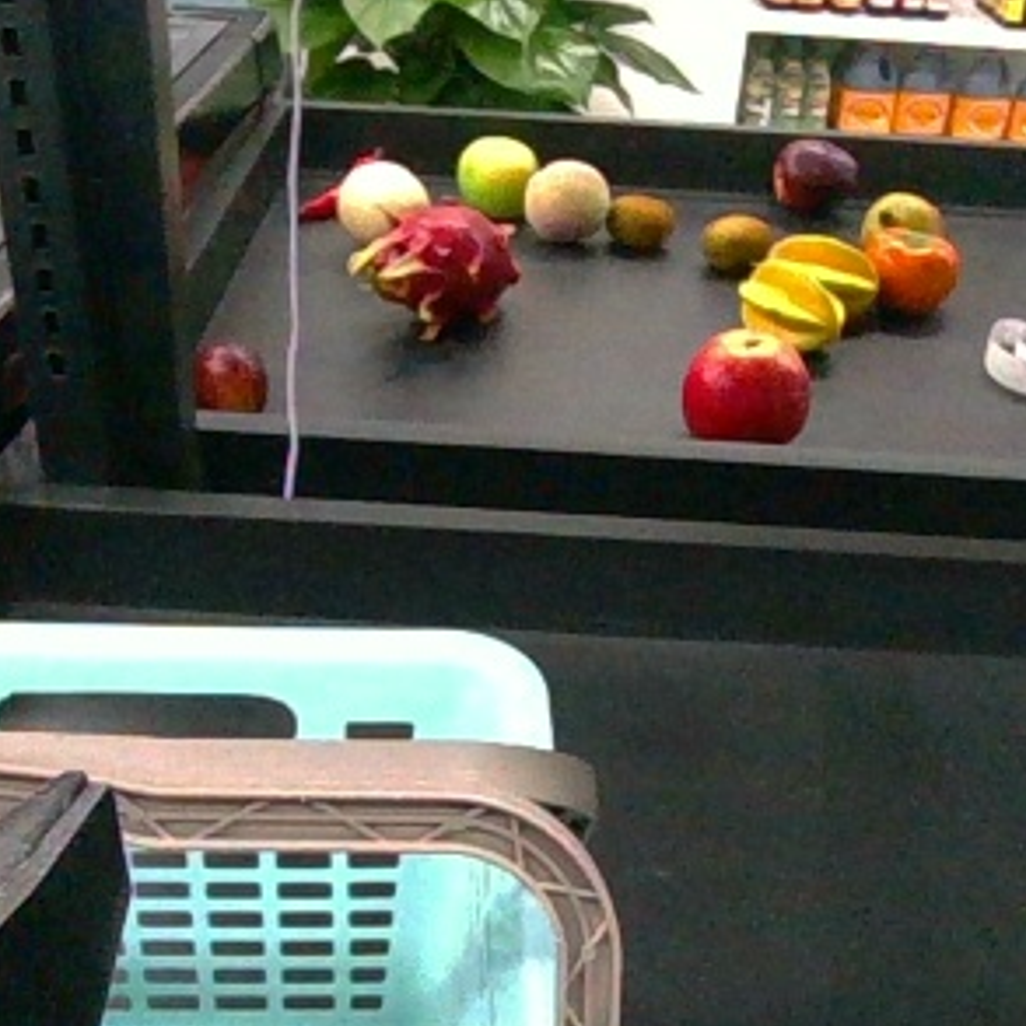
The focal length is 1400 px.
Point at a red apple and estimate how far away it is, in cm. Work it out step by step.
Pixel: (747, 390)
Opposite edges: (684, 386), (810, 386)
Apparent span = 810 - 684 = 126 px
Real span: about 9.3 cm
Distance from the camera = focal length * real span / apparent span = 1400 * 9.3 / 126 = 103.3 cm
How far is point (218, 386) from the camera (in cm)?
100.3
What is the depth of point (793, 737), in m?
0.787
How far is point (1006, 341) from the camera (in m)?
1.204
